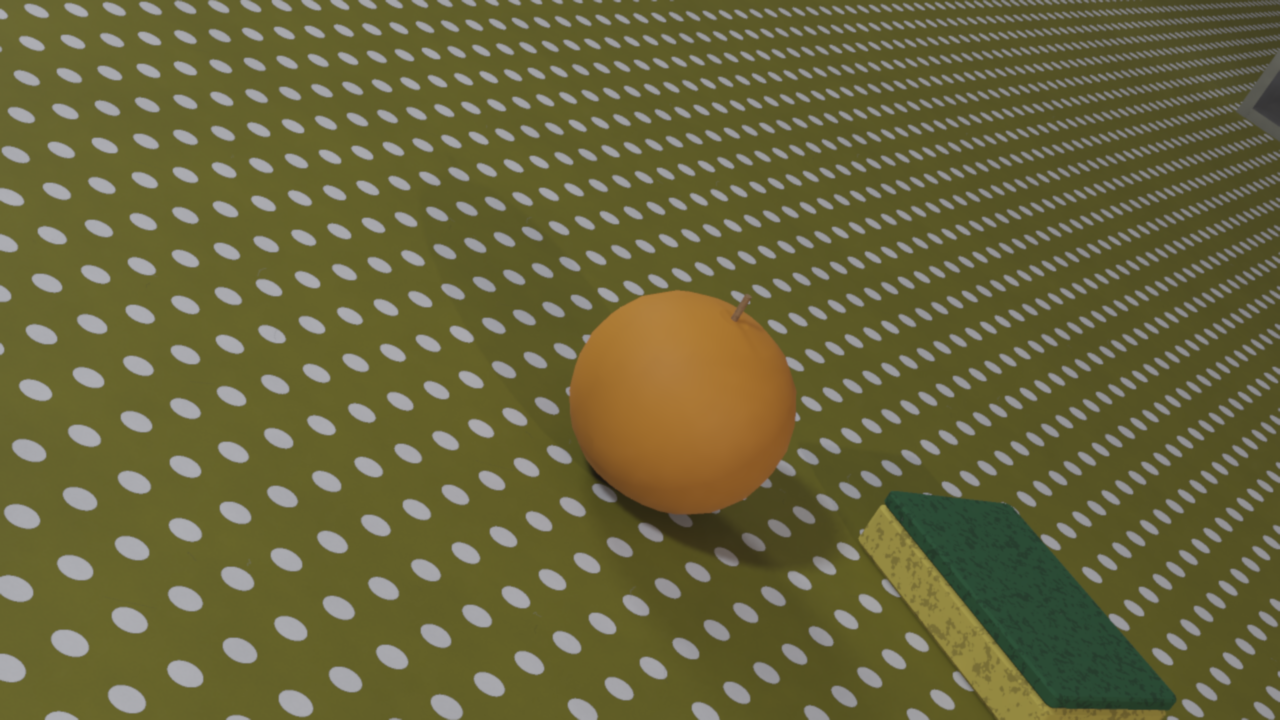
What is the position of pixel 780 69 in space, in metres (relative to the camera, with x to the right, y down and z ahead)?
(0.085, -0.175, 1.259)

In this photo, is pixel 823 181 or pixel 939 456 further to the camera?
pixel 823 181

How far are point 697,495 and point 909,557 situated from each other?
0.11m

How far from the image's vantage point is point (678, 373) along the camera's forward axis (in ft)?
2.27

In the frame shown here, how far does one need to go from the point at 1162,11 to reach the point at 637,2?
101.8cm

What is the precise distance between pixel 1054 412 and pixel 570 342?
303 millimetres

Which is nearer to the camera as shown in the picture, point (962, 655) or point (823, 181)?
point (962, 655)

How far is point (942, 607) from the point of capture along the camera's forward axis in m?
0.75

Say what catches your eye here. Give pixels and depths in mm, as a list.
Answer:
- sponge (1009, 612): 746 mm

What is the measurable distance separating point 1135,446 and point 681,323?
40.1cm

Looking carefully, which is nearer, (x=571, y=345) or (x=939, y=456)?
(x=571, y=345)

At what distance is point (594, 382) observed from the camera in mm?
705

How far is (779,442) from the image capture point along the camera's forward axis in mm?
711

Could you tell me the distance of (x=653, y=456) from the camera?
69.5 cm

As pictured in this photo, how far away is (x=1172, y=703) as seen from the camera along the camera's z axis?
0.75 m

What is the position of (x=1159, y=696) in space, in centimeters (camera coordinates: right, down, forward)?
(18.6, 12.1, 75.0)

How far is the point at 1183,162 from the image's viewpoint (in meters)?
1.59

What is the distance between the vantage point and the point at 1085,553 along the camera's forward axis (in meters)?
0.89
